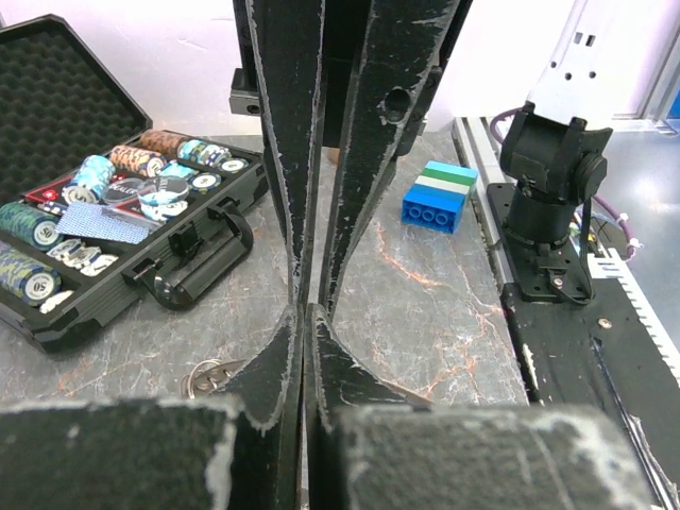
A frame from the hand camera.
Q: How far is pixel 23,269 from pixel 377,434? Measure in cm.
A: About 47.3 cm
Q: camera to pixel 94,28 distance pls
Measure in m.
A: About 0.681 m
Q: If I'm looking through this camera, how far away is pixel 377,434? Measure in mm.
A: About 32 mm
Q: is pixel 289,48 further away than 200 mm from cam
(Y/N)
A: N
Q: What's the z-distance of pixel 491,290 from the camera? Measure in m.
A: About 0.474 m
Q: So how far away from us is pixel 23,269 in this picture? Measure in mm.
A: About 403 mm
